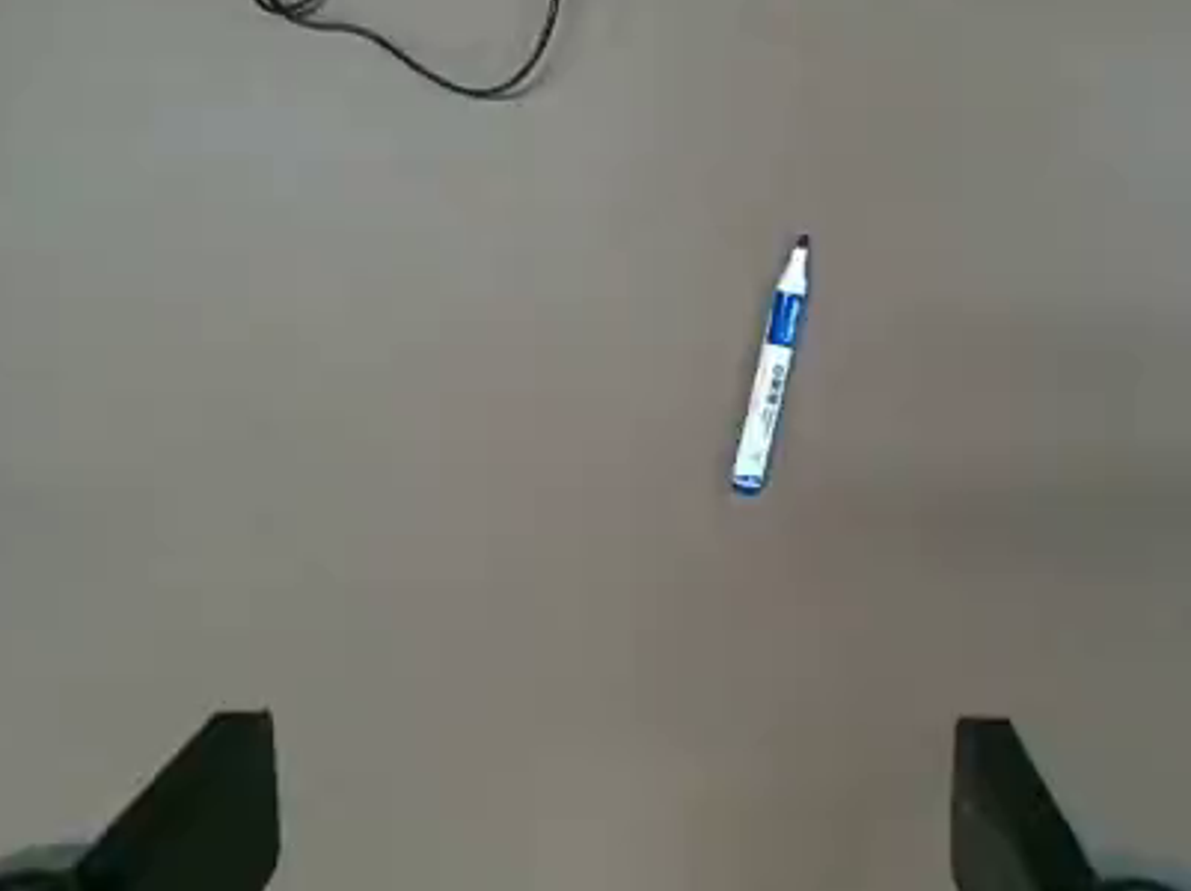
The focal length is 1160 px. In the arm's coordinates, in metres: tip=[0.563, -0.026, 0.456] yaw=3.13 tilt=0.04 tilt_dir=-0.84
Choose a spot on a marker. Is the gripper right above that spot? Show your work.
Marker: pixel (770, 378)
Where the gripper would land: (704, 372)
Offset right in the picture ≈ 0.034 m
Offset up in the picture ≈ -0.002 m
Picture right, in the arm's axes = (cos(yaw), sin(yaw)) = (cos(3.13), sin(3.13)) = (-1.000, 0.012)
Picture up, in the arm's axes = (-sin(yaw), cos(yaw)) = (-0.012, -1.000)
Move = offset right × picture right + offset up × picture up = 0.034 × (-1.000, 0.012) + (-0.002) × (-0.012, -1.000) = (-0.034, 0.002) m
New position = tip + move = (0.563, -0.026) + (-0.034, 0.002) = (0.529, -0.024) m
Distance to move = √((-0.034)² + 0.002²) = 0.034 m
Lined up (within 0.02 m)? 0.034 ≥ 0.02, so no
